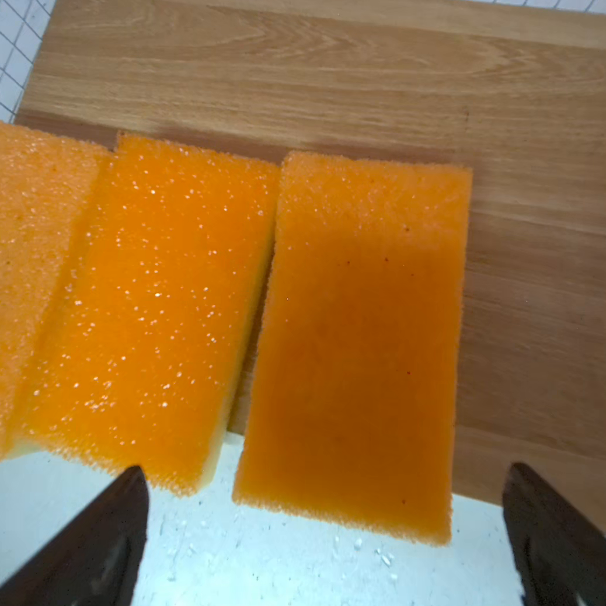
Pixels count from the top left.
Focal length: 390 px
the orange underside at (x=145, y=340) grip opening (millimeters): 71
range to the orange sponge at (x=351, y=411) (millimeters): 129
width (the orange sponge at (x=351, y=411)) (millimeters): 67
